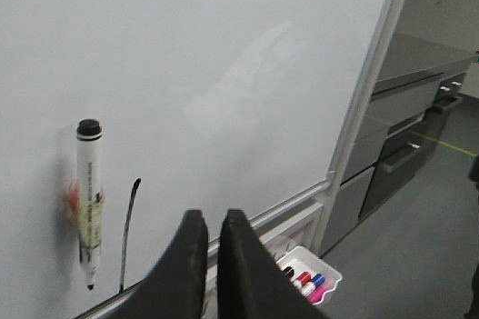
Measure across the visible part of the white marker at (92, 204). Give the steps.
Physical size ≈ 1.6 cm
Opposite edges: (78, 204), (102, 204)
Size in pixels = 102 - 78 = 24 px
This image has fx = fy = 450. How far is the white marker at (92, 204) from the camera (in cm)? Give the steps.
Depth = focal length × physical size / size in pixels = 450 × 1.6 / 24 = 30.0 cm
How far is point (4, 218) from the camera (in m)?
0.276
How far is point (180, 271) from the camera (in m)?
0.082
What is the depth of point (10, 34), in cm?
23.7
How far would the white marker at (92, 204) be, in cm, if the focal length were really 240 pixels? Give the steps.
Depth = focal length × physical size / size in pixels = 240 × 1.6 / 24 = 16.0 cm
